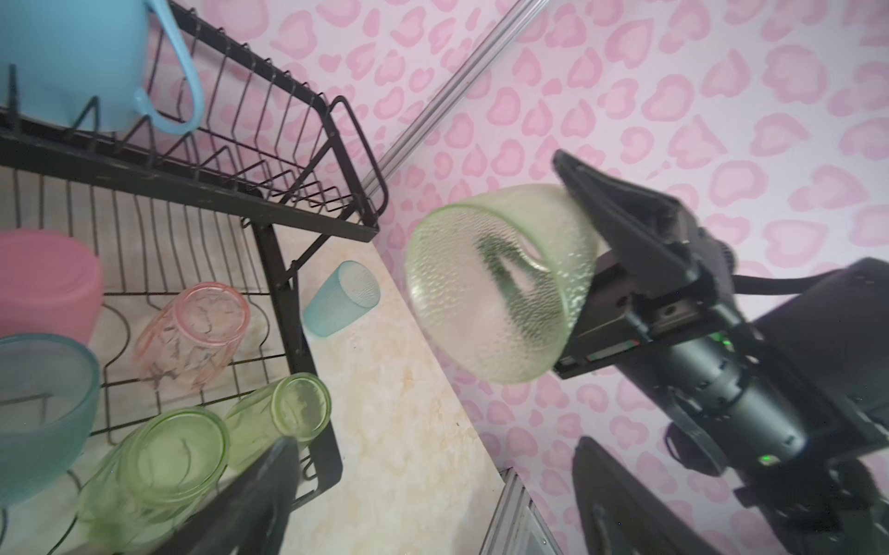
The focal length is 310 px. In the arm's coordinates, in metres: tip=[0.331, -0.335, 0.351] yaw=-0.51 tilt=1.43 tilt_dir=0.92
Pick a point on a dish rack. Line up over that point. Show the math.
Dish rack: at (168, 189)
Spot straight below the gripper: below the image
Offset right in the image ≈ -0.125 m
Offset up in the image ≈ 0.135 m
Image right, in the arm's axes = (cos(yaw), sin(yaw)) = (cos(-0.51), sin(-0.51)) = (0.873, -0.488)
Image up, in the arm's axes = (-sin(yaw), cos(yaw)) = (0.488, 0.873)
Move = offset right × image right + offset up × image up = -0.125 × (0.873, -0.488) + 0.135 × (0.488, 0.873) = (-0.043, 0.179) m
Target = tip + move = (0.331, -0.335) + (-0.043, 0.179) = (0.288, -0.156) m
Distance to move = √((-0.043)² + 0.179²) = 0.184 m
Lined up before the move (within 0.02 m)? 0.184 ≥ 0.02, so no
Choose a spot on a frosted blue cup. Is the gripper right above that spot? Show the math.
Frosted blue cup: at (347, 295)
Spot straight below the gripper: below the image
Offset right in the image ≈ 0.054 m
Offset up in the image ≈ 0.290 m
Image right, in the arm's axes = (cos(yaw), sin(yaw)) = (cos(-0.51), sin(-0.51)) = (0.873, -0.488)
Image up, in the arm's axes = (-sin(yaw), cos(yaw)) = (0.488, 0.873)
Move = offset right × image right + offset up × image up = 0.054 × (0.873, -0.488) + 0.290 × (0.488, 0.873) = (0.189, 0.227) m
Target = tip + move = (0.331, -0.335) + (0.189, 0.227) = (0.520, -0.108) m
Distance to move = √(0.189² + 0.227²) = 0.295 m
Lined up (within 0.02 m)? 0.295 ≥ 0.02, so no
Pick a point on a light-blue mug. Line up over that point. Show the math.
Light-blue mug: at (75, 47)
Spot straight below the gripper: below the image
Offset right in the image ≈ -0.197 m
Offset up in the image ≈ 0.165 m
Image right, in the arm's axes = (cos(yaw), sin(yaw)) = (cos(-0.51), sin(-0.51)) = (0.873, -0.488)
Image up, in the arm's axes = (-sin(yaw), cos(yaw)) = (0.488, 0.873)
Move = offset right × image right + offset up × image up = -0.197 × (0.873, -0.488) + 0.165 × (0.488, 0.873) = (-0.091, 0.240) m
Target = tip + move = (0.331, -0.335) + (-0.091, 0.240) = (0.240, -0.095) m
Distance to move = √((-0.091)² + 0.240²) = 0.257 m
Lined up before the move (within 0.02 m)? 0.257 ≥ 0.02, so no
